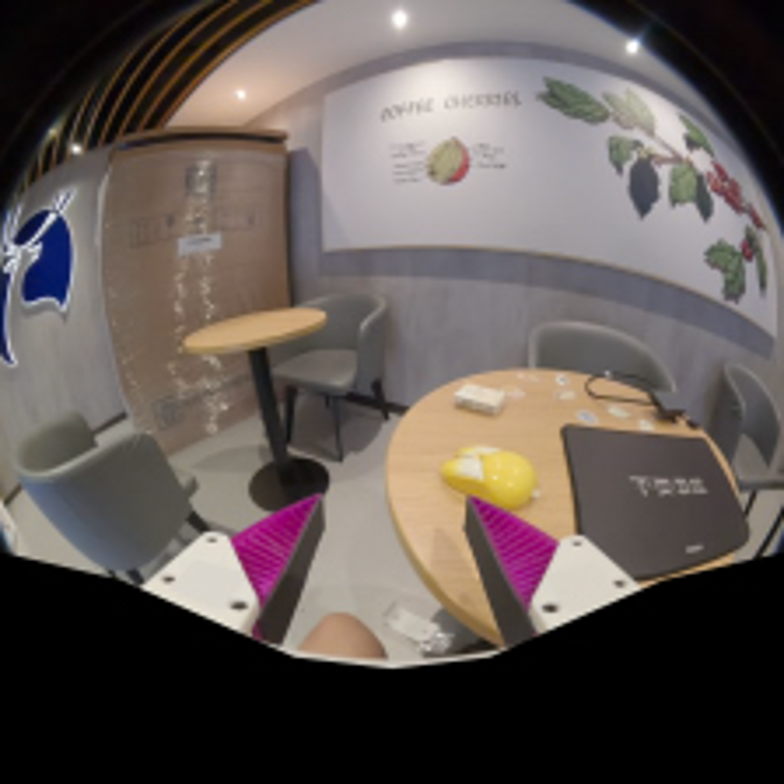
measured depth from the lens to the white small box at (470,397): 43.1 cm
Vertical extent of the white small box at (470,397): 1.9 cm
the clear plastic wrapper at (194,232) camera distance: 124.5 cm
